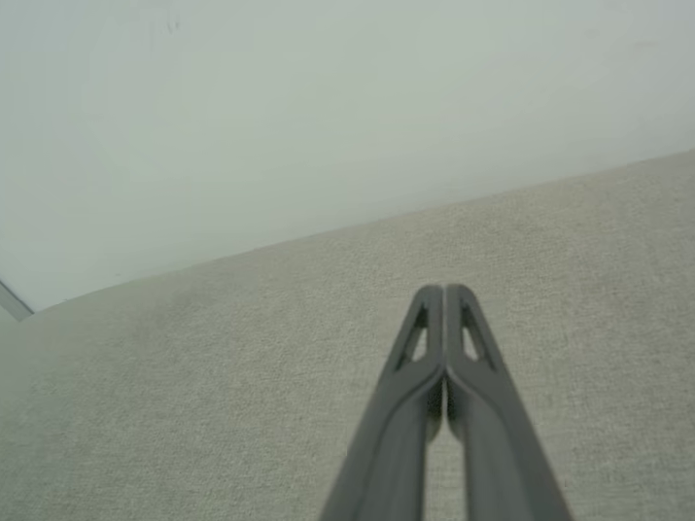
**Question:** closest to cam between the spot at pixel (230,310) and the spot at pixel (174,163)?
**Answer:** The spot at pixel (230,310).

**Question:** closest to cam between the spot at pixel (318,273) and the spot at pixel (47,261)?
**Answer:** The spot at pixel (318,273).

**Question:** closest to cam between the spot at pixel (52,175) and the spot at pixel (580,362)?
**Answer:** The spot at pixel (580,362).

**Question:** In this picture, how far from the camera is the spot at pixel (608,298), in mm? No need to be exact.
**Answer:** 277 mm.

